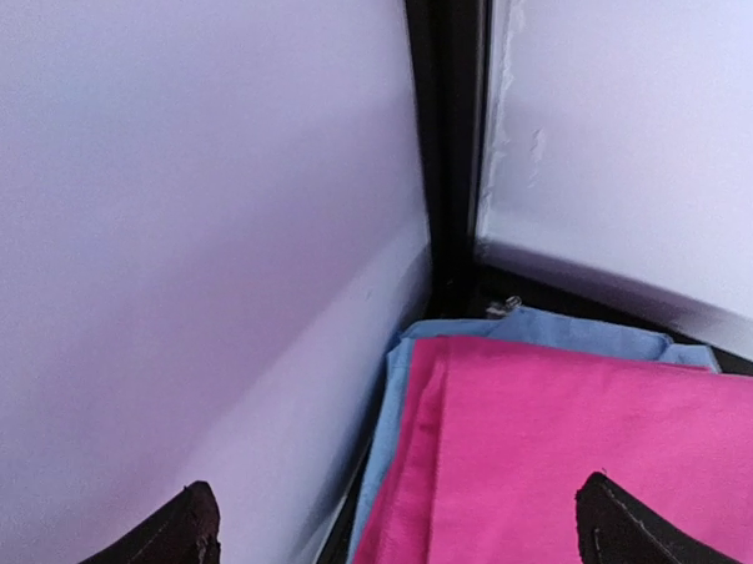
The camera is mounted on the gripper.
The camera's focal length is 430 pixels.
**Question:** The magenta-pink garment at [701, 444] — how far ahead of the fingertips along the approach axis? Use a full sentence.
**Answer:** In the gripper's forward direction, the gap from the tips to the magenta-pink garment at [701, 444] measures 7.1cm.

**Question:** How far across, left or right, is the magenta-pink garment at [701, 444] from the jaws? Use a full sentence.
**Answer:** To line the gripper up with the magenta-pink garment at [701, 444], it needs to move 17.4cm to the right.

